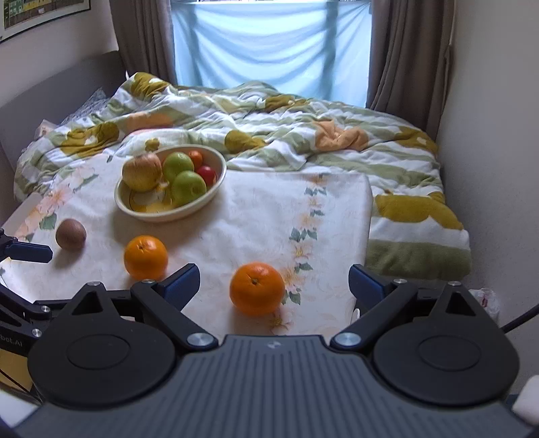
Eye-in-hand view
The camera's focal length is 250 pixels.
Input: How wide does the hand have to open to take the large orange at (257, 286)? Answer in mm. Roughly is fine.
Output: 54
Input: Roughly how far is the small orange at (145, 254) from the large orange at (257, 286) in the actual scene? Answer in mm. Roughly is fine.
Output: 134
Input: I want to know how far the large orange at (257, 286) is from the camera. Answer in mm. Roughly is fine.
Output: 231
